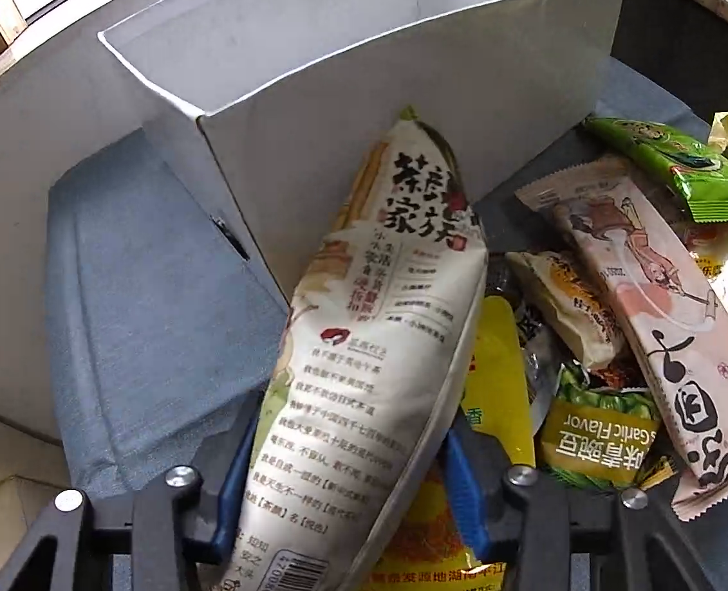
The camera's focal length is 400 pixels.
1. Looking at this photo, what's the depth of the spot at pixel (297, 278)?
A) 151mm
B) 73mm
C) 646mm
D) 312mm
A) 151mm
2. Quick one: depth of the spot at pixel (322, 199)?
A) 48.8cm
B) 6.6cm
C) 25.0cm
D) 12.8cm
D) 12.8cm
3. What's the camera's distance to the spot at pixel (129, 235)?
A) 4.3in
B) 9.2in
B) 9.2in
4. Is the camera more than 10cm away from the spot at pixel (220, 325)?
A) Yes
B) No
A) Yes
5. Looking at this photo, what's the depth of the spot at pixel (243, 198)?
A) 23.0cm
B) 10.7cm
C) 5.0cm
B) 10.7cm
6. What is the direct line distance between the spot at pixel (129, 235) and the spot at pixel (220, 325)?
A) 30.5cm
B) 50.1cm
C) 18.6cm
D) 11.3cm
D) 11.3cm
